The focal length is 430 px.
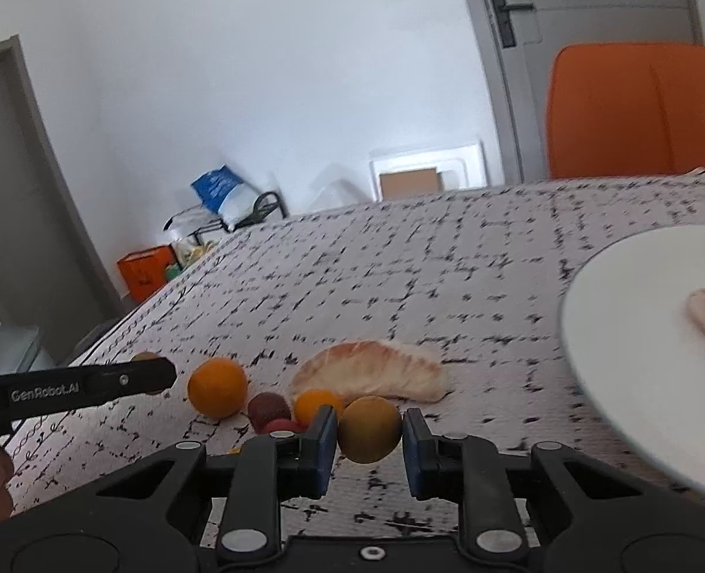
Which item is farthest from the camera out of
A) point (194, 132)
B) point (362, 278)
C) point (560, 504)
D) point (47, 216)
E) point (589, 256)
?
point (47, 216)

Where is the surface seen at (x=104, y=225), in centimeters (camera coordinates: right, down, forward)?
(-153.8, -39.5, 236.7)

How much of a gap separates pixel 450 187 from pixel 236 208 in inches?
35.89

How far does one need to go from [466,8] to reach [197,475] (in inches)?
65.25

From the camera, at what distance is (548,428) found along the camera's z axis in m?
0.17

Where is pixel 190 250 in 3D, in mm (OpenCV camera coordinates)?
(-829, -190, 2119)

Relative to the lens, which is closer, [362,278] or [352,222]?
[362,278]

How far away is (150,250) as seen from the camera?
2.30m

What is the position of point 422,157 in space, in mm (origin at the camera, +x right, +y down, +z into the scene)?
(270, -509, 1644)

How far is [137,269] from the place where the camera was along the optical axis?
2.34m

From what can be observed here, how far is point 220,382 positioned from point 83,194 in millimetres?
2650

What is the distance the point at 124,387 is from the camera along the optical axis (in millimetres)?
182

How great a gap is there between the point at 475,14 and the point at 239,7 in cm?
97.3

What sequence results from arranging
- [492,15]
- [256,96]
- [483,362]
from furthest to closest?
1. [256,96]
2. [492,15]
3. [483,362]

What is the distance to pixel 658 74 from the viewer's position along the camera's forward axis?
0.53 m

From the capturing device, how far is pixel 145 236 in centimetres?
235.5

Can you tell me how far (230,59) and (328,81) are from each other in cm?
47.7

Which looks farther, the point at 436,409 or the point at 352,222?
the point at 352,222

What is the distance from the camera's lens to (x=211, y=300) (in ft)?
1.34

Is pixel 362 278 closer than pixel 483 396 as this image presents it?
No

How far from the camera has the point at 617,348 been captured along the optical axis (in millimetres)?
177

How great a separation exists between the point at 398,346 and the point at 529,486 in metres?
0.15

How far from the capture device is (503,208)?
403mm
